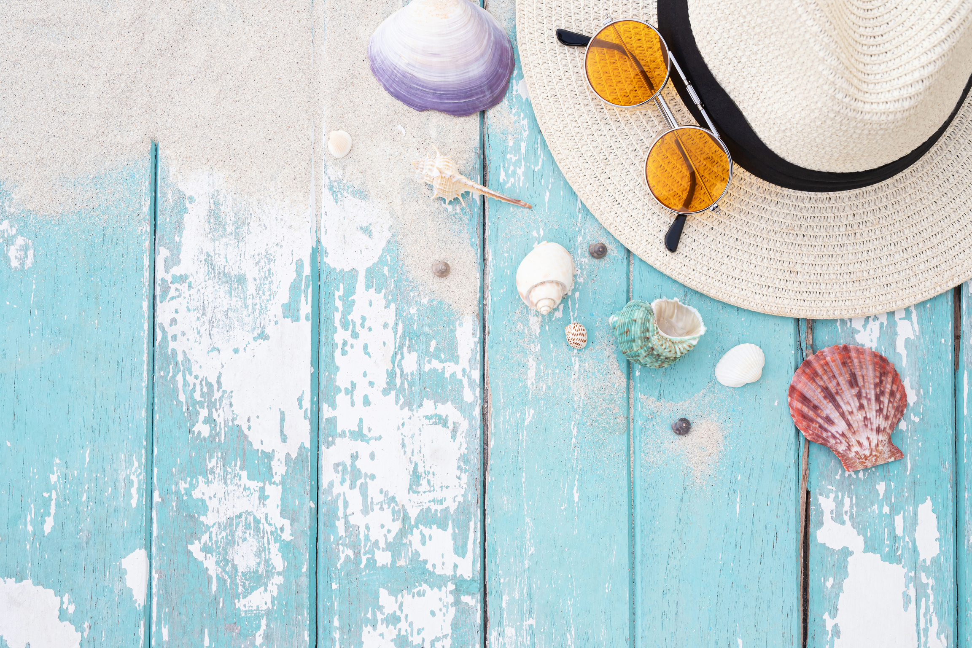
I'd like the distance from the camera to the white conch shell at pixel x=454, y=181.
0.419 m

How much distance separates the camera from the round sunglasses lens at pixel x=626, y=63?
0.382 m

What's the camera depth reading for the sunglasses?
0.384 m

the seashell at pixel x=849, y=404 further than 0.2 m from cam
yes

